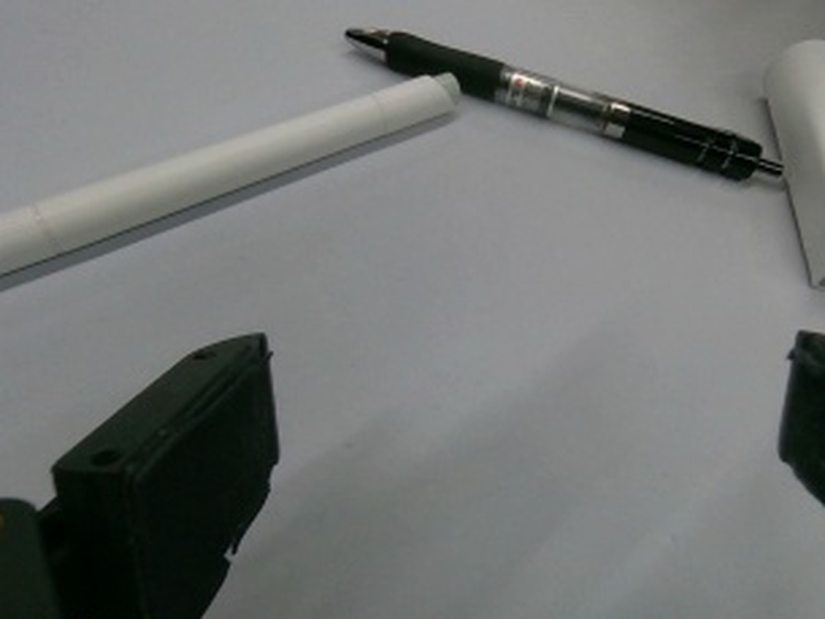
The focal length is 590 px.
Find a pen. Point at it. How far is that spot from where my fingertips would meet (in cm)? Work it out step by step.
Where the fingertips would meet: at (515, 363), depth ≈ 11.4 cm
Pen: at (561, 104), depth ≈ 18.6 cm
Ahead = object depth − fingertip depth = 18.6 − 11.4 = 7.2 cm
Right of the fingertips ≈ 2.1 cm
Down from the fingertips ≈ -7.8 cm
Total distance = √(ahead² + right² + down²) = √(7.2² + 2.1² + (-7.8)²) = 10.8 cm
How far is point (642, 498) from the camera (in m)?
0.13
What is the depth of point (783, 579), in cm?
12.5
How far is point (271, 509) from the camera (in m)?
0.12
